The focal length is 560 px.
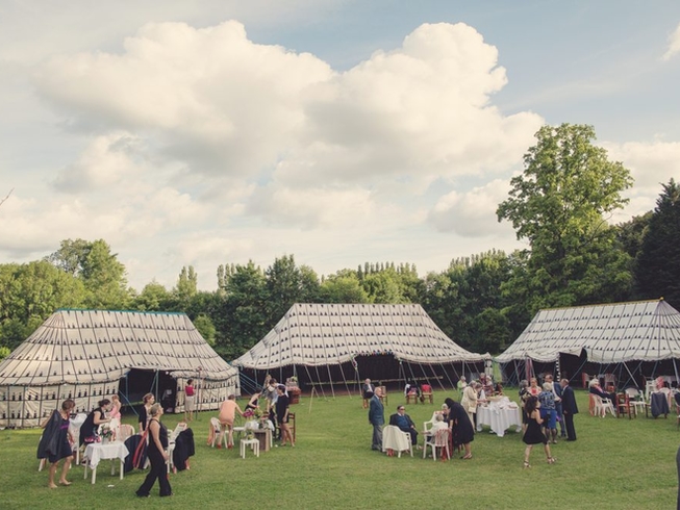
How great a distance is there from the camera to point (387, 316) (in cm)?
2769

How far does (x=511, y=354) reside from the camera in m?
25.8

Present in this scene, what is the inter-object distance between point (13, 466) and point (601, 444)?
12089 mm

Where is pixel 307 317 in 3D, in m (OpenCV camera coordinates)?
(-1.52, 2.97, 26.33)

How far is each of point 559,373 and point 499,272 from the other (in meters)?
18.8

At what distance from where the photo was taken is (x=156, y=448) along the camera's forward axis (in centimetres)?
825

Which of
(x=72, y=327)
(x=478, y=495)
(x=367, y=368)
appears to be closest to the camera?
(x=478, y=495)

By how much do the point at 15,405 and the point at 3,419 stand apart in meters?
0.51

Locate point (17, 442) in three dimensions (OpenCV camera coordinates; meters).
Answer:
(-7.77, 4.53, 13.45)

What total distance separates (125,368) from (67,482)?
28.2 ft

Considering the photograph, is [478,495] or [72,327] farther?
[72,327]

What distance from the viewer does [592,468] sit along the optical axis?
10123 mm

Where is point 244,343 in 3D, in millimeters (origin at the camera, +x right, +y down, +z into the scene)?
(-6139, 5709, 35866)

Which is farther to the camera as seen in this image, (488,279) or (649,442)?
(488,279)

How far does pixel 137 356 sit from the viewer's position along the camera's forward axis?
1847 cm

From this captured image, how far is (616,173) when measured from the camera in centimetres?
2966

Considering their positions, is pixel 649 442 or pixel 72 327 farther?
pixel 72 327

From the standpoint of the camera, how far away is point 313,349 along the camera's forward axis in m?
24.9

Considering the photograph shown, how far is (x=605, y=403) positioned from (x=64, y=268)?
194ft

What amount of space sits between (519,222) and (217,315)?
19804mm

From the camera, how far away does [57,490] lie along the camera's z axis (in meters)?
8.92

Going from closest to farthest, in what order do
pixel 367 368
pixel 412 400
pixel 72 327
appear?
pixel 72 327 → pixel 412 400 → pixel 367 368

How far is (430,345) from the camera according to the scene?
1047 inches
